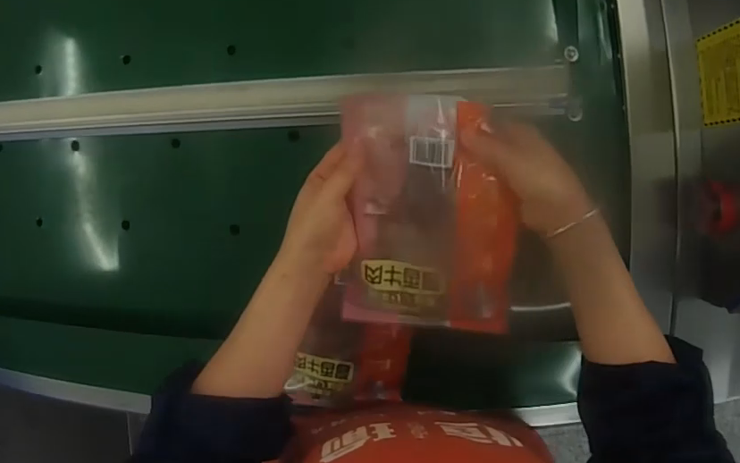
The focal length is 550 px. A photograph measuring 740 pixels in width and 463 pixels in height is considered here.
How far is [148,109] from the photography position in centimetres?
61.7

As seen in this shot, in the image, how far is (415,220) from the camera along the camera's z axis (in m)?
0.463

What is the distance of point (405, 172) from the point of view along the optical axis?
1.479 ft

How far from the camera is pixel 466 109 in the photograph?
0.448 meters

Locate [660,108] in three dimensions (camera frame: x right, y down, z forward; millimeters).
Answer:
(356, -135, 593)

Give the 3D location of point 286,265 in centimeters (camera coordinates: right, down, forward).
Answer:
(-6.7, 2.8, 44.8)

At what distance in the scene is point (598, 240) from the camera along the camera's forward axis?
1.347 ft

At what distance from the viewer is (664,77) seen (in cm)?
58.6

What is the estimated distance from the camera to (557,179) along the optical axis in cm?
41.4

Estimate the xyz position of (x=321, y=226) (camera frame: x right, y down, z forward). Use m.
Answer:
(-0.039, -0.004, 0.448)

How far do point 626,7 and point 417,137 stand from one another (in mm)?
353

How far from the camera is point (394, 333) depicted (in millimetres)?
623

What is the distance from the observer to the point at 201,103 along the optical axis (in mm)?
612
